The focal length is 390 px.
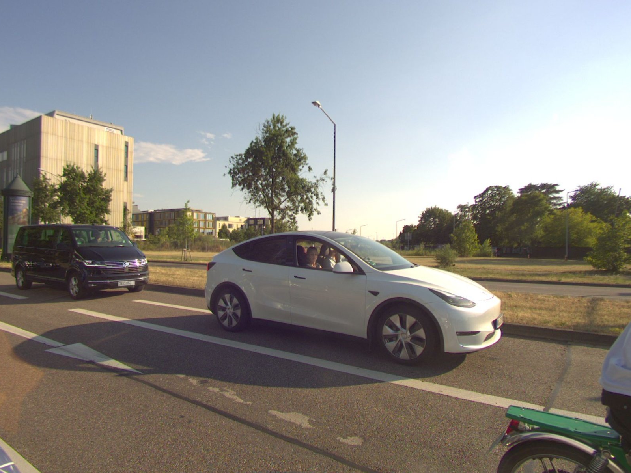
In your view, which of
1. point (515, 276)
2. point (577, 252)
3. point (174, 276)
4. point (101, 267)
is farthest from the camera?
point (577, 252)

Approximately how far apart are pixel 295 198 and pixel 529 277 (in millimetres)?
14509

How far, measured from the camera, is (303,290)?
5473 mm

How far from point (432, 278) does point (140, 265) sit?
26.4 ft

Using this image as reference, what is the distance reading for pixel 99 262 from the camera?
946cm

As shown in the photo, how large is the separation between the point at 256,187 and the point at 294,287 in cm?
2624

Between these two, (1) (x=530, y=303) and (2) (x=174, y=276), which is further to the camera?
(2) (x=174, y=276)

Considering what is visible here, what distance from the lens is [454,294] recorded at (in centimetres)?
462

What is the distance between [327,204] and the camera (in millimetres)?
29206

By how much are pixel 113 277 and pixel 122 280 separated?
227 millimetres

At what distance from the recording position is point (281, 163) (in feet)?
88.5

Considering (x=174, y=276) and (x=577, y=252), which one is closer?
(x=174, y=276)

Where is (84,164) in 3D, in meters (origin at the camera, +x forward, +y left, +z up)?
(73.01, 44.65, 13.50)

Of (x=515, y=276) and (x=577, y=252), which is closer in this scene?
(x=515, y=276)

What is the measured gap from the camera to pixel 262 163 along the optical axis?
88.0 feet

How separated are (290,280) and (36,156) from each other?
81.1m

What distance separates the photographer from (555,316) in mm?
7523

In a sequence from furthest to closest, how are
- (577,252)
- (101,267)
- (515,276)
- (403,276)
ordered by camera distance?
(577,252) → (515,276) → (101,267) → (403,276)

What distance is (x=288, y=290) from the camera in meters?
5.60

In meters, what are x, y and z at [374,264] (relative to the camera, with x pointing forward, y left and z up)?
(5.09, -0.74, -0.35)

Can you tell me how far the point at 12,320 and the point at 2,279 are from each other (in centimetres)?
1037

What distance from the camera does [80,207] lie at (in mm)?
43338

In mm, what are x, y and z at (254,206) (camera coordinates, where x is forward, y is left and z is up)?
(31715, 5027, 2356)
